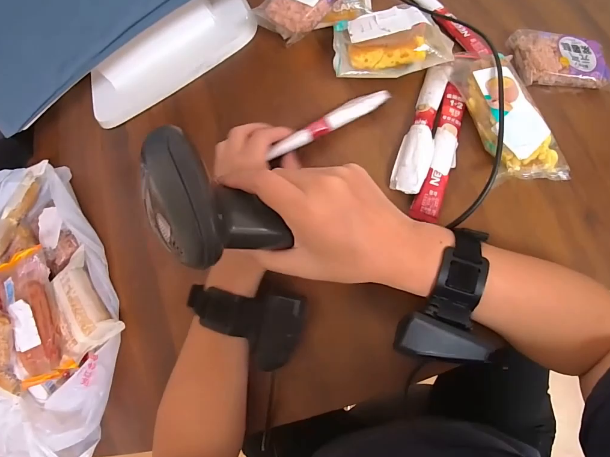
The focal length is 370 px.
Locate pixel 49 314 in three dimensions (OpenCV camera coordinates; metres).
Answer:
(-0.286, 0.091, 0.335)

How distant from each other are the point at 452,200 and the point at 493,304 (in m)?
0.115

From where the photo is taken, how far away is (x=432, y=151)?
1.047ft

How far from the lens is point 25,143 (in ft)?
1.539

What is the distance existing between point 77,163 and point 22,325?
248 millimetres

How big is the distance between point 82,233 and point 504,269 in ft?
1.461

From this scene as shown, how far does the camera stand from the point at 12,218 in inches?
15.40

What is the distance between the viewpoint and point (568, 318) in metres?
0.214

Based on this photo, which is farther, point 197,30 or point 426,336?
point 197,30

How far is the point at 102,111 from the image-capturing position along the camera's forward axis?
0.447m

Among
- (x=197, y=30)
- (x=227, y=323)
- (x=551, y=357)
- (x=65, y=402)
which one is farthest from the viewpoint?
(x=197, y=30)

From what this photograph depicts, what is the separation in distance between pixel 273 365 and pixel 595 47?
0.480 meters

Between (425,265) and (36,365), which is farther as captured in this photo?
(36,365)

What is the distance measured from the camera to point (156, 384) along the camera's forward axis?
0.358m

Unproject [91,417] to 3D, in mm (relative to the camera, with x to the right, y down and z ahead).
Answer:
(-242, 210, 328)

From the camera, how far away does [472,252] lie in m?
0.242

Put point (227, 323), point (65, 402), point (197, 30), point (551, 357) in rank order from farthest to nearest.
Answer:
point (197, 30) > point (65, 402) > point (227, 323) > point (551, 357)

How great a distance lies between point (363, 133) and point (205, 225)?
8.14 inches

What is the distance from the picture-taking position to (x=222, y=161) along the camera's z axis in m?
0.342

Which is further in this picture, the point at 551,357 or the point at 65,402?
the point at 65,402

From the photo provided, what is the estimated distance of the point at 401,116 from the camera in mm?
349

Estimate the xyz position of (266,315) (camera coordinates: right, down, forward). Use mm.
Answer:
(-32, 73, 303)

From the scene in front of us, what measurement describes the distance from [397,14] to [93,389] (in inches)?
20.53
